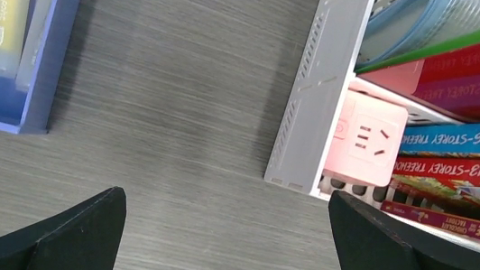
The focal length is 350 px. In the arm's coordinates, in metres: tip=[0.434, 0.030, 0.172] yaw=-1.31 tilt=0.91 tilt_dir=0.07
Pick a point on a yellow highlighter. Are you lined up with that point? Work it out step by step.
Yellow highlighter: pixel (9, 48)
Where the gripper would land if it went straight down: (185, 179)
Gap right in the image ≈ -0.128 m
Gap up in the image ≈ 0.094 m
Image right, in the arm's axes = (cos(yaw), sin(yaw)) = (cos(-1.31), sin(-1.31)) = (0.258, -0.966)
Image up, in the arm's axes = (-sin(yaw), cos(yaw)) = (0.966, 0.258)
Move = gap right × image right + gap up × image up = -0.128 × (0.258, -0.966) + 0.094 × (0.966, 0.258) = (0.058, 0.148) m
Target = tip + move = (0.434, 0.030) + (0.058, 0.148) = (0.492, 0.178) m
Length of the move = √(0.058² + 0.148²) = 0.159 m
Lined up (within 0.02 m)? 0.159 ≥ 0.02, so no
